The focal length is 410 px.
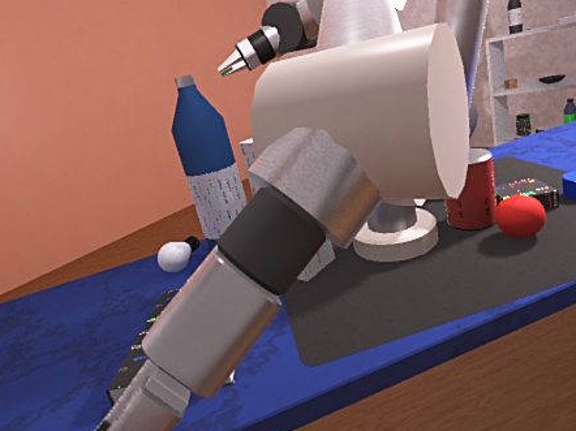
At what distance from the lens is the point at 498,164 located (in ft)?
2.778

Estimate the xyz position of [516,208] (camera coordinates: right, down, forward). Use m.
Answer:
(0.303, -0.010, 0.534)

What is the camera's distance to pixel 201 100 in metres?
0.662

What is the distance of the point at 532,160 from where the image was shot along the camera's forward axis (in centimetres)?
82.2

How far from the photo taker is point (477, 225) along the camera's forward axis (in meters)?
0.602

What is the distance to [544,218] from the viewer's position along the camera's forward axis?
1.748 feet

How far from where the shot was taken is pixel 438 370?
1228 millimetres

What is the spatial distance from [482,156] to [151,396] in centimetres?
53.5

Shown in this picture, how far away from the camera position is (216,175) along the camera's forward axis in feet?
2.229

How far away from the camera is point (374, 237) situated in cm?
58.9

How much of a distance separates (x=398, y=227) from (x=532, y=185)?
0.248 m

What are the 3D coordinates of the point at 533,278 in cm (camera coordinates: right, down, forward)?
(28.6, 7.2, 47.3)

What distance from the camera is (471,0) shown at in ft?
2.047

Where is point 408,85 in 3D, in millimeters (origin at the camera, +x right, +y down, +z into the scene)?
(57, -62, 189)

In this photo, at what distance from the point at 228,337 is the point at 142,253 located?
2.689 metres
